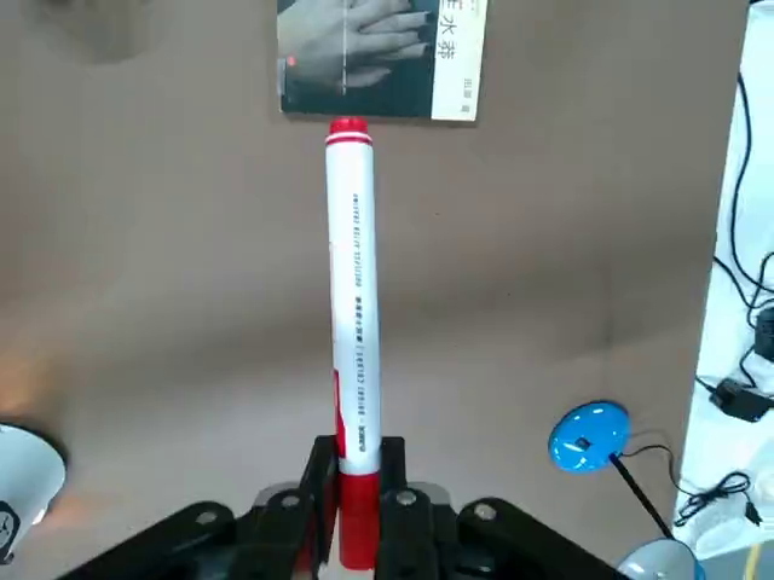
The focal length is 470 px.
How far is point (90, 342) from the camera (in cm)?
56.2
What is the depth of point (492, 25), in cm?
49.5
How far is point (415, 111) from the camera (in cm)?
50.4
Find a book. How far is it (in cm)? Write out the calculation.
Location: (353, 57)
Edge pixels: (278, 61), (480, 61)
Apparent size = 480 - 278 = 202 px
Physical size ≈ 21.0 cm
Depth = focal length × physical size / apparent size = 470 × 21.0 / 202 = 48.9 cm
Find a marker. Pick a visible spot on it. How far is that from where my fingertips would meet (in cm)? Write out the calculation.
Where the fingertips would meet: pixel (362, 456), depth ≈ 15.6 cm
Marker: pixel (347, 144), depth ≈ 14.4 cm
Ahead = object depth - fingertip depth = 14.4 - 15.6 = -1.2 cm
Right of the fingertips ≈ -0.4 cm
Down from the fingertips ≈ -10.0 cm
Straight-line distance = √(ahead² + right² + down²) = √((-1.2)² + (-0.4)² + (-10.0)²) = 10.1 cm
